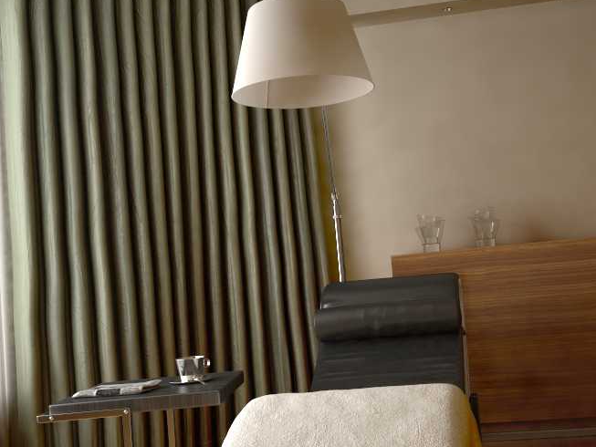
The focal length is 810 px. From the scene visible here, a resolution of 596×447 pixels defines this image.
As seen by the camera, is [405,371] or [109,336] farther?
[109,336]

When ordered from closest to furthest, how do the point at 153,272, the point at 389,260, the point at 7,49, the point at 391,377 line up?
1. the point at 391,377
2. the point at 7,49
3. the point at 153,272
4. the point at 389,260

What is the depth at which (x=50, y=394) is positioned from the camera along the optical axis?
344 cm

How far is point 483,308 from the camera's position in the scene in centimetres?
374

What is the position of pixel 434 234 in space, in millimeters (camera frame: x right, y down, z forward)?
(670, 56, 3914)

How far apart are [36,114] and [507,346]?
233cm

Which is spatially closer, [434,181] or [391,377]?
[391,377]

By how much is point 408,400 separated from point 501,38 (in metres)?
2.69

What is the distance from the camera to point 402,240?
14.0ft

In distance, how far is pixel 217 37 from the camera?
398cm

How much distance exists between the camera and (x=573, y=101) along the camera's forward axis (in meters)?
4.11

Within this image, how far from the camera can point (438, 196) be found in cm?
425

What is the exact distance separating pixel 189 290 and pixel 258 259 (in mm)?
398

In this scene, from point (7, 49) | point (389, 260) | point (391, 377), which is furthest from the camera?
point (389, 260)

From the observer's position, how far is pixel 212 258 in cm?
389

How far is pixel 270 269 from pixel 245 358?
1.45 ft

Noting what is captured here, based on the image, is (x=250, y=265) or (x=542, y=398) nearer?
(x=542, y=398)

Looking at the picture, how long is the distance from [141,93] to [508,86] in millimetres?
1892

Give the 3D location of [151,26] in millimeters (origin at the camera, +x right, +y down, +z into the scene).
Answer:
(-676, -913, 3766)

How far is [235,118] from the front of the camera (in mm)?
4009

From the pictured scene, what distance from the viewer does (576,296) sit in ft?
12.0

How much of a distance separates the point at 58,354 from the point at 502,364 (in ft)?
6.42

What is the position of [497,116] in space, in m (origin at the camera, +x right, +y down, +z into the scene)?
(1.06, -0.57, 4.19)
